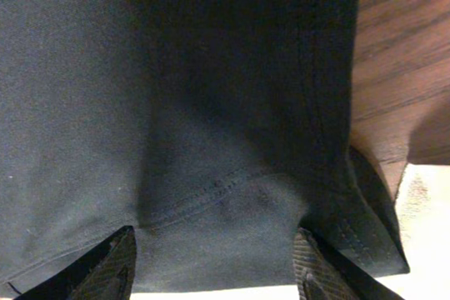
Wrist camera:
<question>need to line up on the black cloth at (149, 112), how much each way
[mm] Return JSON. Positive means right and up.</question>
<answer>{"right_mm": -20, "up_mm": 46}</answer>
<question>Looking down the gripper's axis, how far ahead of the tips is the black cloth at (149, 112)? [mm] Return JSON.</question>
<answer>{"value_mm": 9}</answer>
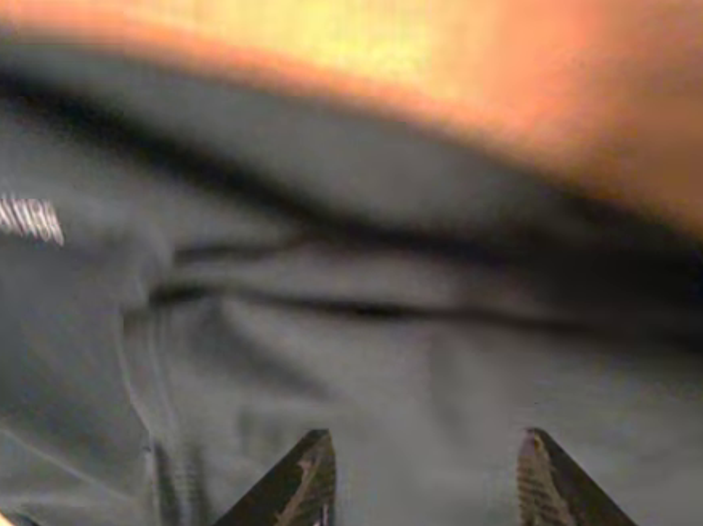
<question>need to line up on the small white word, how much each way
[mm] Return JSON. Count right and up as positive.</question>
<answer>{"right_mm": -142, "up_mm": 16}</answer>
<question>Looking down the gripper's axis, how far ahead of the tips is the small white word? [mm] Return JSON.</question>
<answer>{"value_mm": 101}</answer>
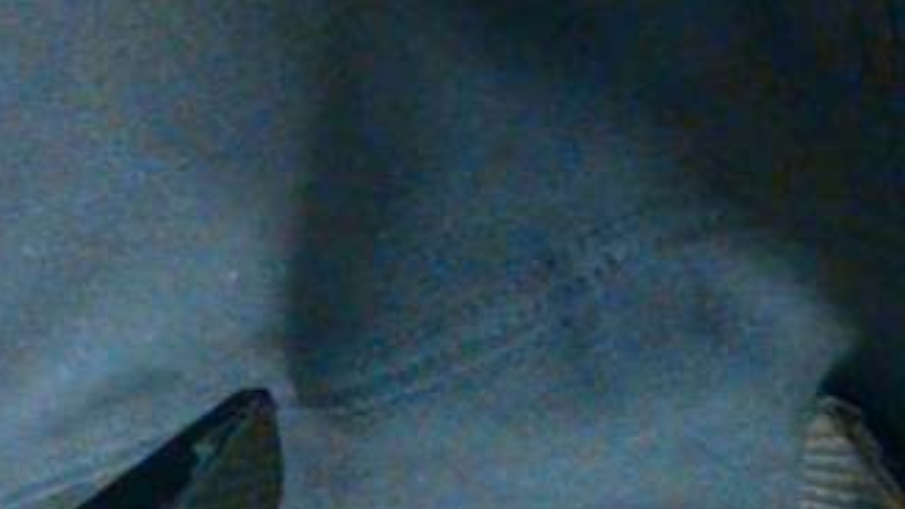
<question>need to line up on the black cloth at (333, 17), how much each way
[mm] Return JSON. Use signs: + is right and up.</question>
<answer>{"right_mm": -20, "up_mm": 45}</answer>
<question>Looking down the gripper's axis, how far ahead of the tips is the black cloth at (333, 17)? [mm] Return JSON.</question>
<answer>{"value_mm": 11}</answer>
